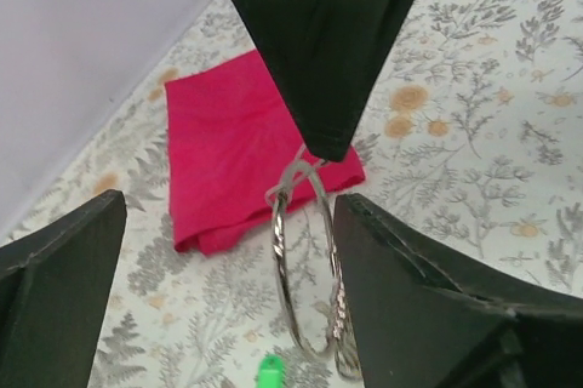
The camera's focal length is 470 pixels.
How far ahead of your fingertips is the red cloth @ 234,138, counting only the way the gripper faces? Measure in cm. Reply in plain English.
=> 28.2 cm forward.
